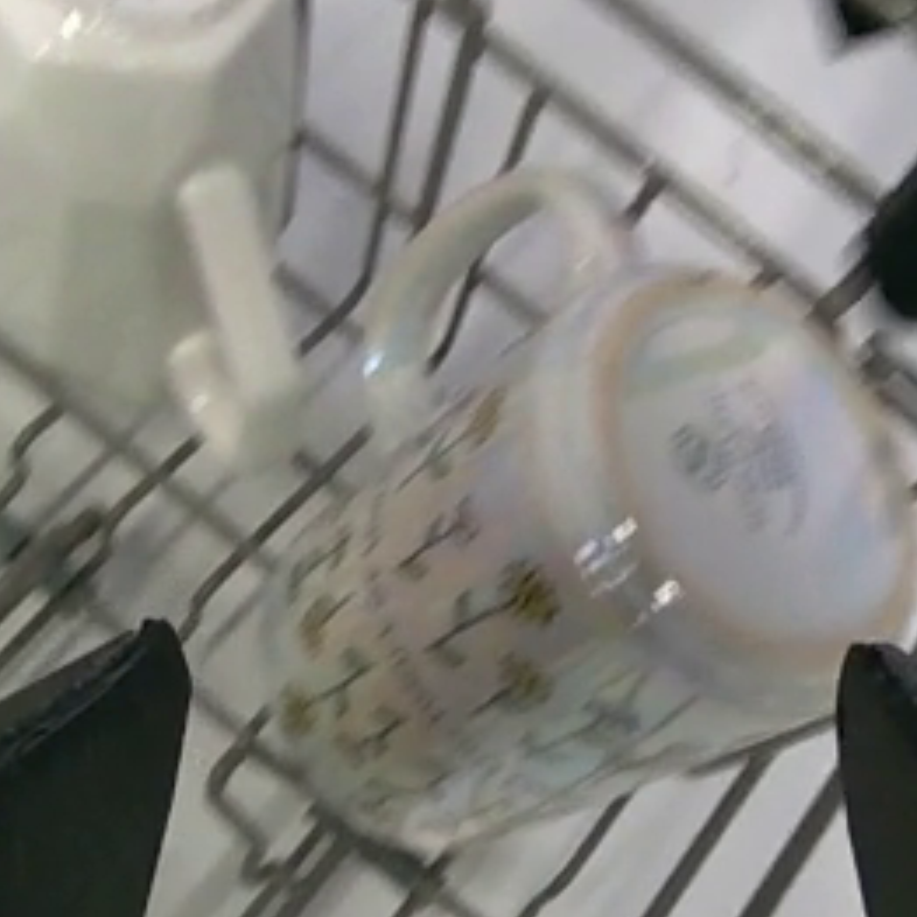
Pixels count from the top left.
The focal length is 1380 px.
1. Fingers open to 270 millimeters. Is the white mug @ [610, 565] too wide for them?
No
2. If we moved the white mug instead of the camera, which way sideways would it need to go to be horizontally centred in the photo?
Left
